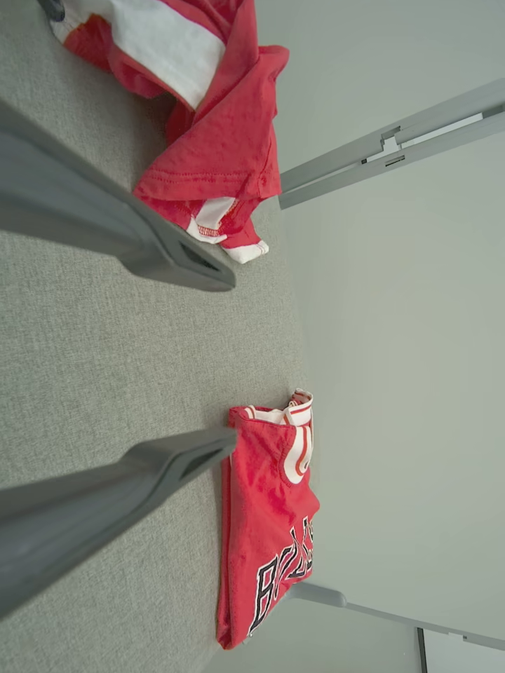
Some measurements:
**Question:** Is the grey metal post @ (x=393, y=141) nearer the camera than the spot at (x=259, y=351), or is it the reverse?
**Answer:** The spot at (x=259, y=351)

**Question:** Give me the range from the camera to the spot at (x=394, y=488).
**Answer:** Around 0.730 meters

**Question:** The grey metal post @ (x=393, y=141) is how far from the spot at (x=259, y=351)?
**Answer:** Around 0.539 meters

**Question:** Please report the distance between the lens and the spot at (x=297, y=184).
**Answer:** Around 0.755 meters

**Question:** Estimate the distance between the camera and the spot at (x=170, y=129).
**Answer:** Around 0.259 meters

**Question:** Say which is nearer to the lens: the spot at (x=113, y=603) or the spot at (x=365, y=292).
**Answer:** The spot at (x=113, y=603)

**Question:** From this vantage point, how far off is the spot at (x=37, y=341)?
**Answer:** Around 0.187 meters

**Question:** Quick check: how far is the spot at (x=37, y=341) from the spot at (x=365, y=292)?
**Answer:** Around 0.632 meters

